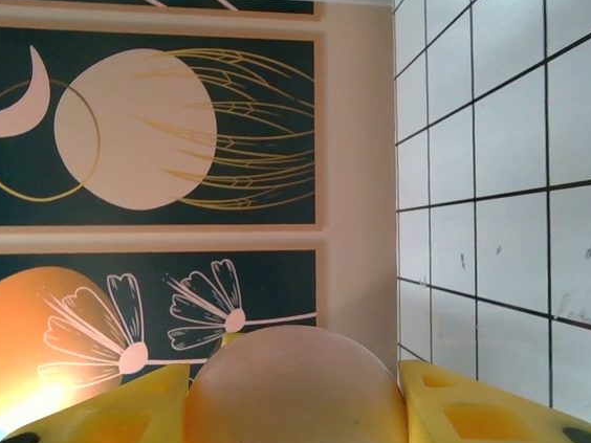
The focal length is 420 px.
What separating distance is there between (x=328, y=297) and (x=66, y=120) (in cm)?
50.7

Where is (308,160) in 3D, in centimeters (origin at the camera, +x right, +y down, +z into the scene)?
(2.2, -10.0, 69.2)

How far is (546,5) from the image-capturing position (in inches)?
13.01

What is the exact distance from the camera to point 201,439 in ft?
0.259

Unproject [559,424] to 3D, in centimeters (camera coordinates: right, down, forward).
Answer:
(4.0, 3.1, 6.3)

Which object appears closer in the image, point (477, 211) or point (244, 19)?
point (477, 211)

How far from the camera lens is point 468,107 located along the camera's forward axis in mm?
436

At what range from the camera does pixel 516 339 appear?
362 mm

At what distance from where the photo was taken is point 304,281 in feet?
2.244

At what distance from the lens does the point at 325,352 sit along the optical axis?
0.085 meters

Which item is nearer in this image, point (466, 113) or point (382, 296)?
point (466, 113)

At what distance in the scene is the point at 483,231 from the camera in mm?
410

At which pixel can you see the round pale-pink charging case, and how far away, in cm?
(298, 410), 7.8 cm

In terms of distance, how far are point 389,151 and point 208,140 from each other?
0.989 ft

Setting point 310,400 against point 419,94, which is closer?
point 310,400

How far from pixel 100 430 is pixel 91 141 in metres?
0.668

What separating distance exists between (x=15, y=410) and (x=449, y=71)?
77.5 centimetres

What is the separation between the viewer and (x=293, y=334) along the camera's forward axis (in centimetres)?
9.0
